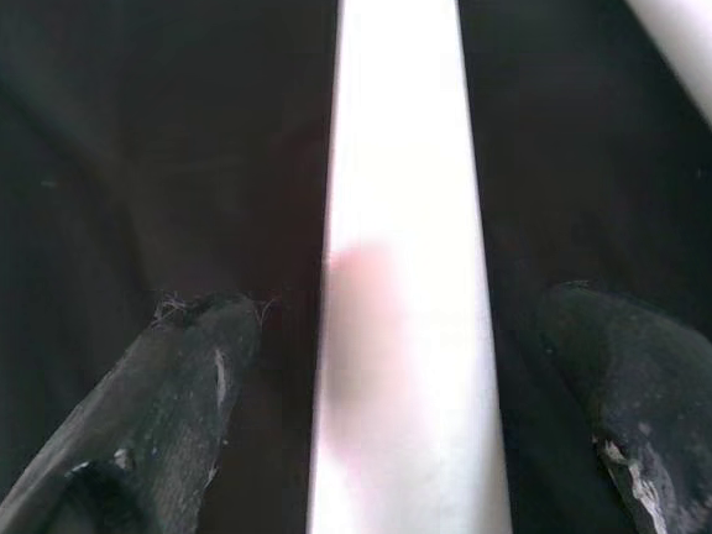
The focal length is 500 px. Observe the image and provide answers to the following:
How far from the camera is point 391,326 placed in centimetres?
10.8

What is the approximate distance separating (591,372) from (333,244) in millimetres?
70

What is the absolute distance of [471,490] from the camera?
92mm

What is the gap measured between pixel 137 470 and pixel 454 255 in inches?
3.21

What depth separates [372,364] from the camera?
10.5cm

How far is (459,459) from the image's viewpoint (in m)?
0.092

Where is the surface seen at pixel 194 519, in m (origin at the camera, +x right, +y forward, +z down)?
(-0.022, 0.070, 0.035)

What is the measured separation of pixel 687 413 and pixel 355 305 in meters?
0.068

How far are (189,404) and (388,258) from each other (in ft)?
0.203

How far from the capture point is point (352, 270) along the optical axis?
12.0 cm

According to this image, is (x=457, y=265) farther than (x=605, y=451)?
Yes

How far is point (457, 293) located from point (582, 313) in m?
0.033

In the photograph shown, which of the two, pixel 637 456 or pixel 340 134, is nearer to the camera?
pixel 637 456

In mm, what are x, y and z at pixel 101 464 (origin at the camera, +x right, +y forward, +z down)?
(-28, 56, 22)

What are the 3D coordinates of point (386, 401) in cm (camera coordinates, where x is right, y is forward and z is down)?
(0.6, 10.0, 2.7)

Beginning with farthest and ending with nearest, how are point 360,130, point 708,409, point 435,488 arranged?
point 360,130 > point 435,488 > point 708,409

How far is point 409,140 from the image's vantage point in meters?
0.135

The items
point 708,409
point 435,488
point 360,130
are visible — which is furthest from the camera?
point 360,130

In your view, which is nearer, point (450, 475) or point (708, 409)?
point (708, 409)

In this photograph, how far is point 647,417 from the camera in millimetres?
65

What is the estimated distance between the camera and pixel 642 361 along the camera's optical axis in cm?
7.0

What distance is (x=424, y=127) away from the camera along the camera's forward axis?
137 millimetres

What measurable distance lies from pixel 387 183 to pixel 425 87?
3.6 cm
